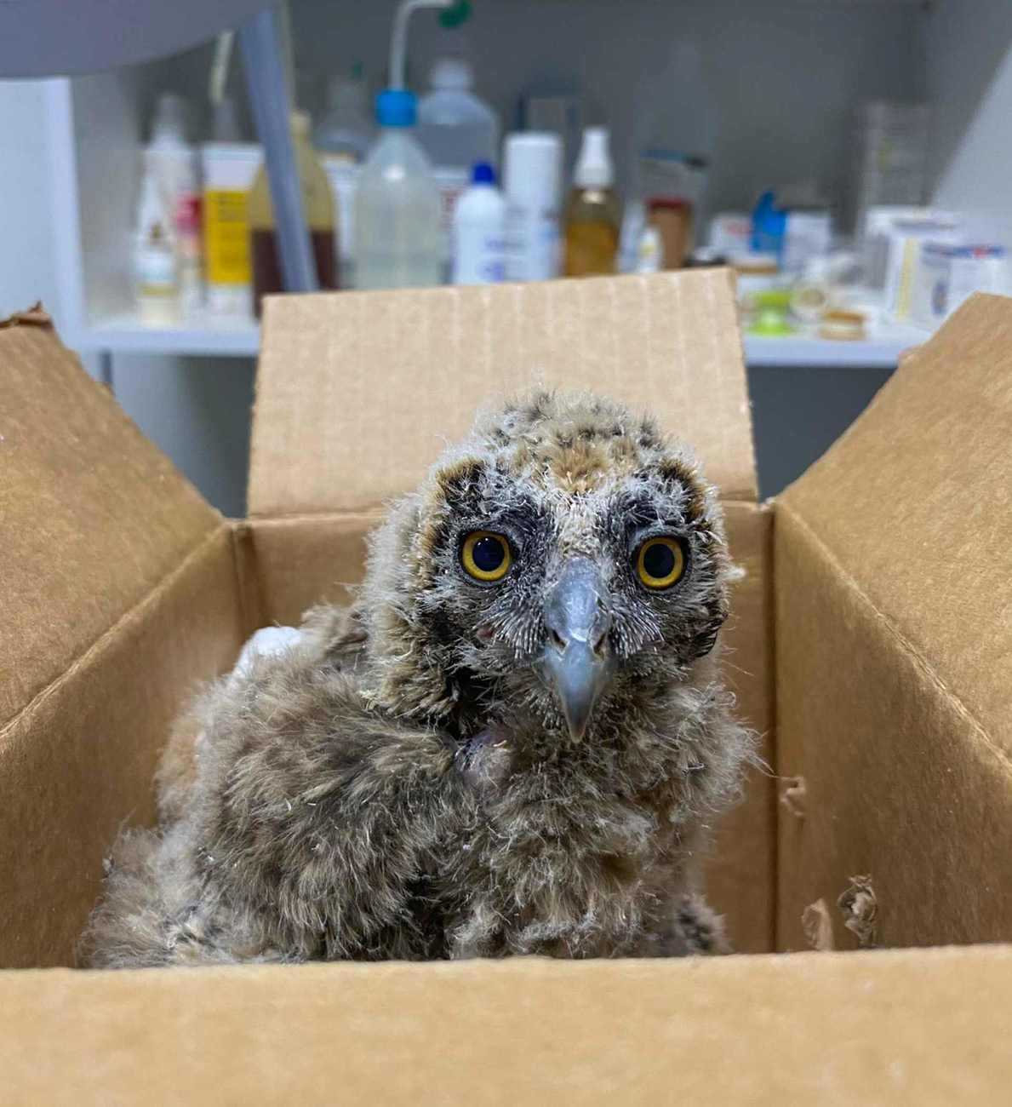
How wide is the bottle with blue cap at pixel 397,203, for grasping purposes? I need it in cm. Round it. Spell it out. Seven centimetres
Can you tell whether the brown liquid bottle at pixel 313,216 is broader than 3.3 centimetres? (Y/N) Y
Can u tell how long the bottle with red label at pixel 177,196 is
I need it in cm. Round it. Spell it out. Nineteen centimetres
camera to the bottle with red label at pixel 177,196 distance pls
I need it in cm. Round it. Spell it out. One hundred forty centimetres
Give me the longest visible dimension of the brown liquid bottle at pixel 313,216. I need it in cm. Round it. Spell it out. Eighteen centimetres
